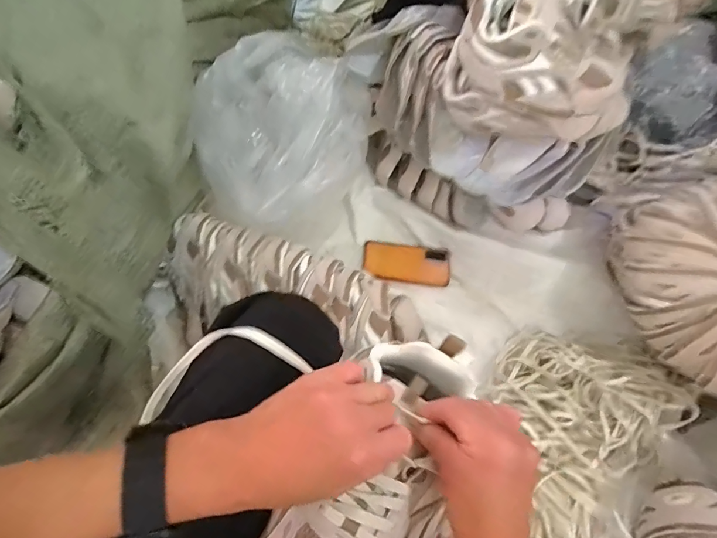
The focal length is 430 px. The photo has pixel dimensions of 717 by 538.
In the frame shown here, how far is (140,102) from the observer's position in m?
0.49

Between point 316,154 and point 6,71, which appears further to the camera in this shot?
point 316,154

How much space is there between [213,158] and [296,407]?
0.54m

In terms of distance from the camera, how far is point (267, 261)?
66.6 centimetres

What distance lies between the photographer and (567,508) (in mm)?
631

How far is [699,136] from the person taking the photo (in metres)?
0.91

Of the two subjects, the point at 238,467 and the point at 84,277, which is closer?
the point at 238,467

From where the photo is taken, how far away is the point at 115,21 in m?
0.46

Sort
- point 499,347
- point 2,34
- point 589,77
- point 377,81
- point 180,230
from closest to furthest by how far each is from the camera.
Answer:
point 2,34
point 589,77
point 180,230
point 499,347
point 377,81

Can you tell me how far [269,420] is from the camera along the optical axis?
25.3 centimetres

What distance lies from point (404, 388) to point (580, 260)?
0.60 metres

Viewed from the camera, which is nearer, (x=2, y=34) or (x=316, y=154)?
(x=2, y=34)

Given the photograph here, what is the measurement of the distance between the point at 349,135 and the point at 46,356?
55.0 cm

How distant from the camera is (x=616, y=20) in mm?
587

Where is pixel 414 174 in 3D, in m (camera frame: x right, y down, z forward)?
(0.106, -0.181, 0.840)

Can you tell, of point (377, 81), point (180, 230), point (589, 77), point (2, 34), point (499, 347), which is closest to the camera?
point (2, 34)

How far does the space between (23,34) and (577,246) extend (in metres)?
0.88

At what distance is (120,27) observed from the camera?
0.46m

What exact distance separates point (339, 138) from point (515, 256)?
0.41 m

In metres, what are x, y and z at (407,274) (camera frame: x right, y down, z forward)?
(0.093, 0.011, 0.836)

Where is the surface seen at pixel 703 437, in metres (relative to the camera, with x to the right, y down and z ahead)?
(0.485, 0.238, 0.646)

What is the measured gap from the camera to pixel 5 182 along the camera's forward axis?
363 mm

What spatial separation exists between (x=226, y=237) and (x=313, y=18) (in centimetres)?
76.2
